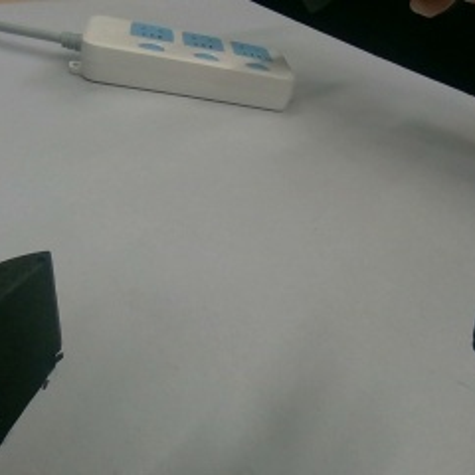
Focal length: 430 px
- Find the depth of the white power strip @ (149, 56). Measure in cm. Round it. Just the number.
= 31
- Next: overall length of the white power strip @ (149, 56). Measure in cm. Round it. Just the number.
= 16
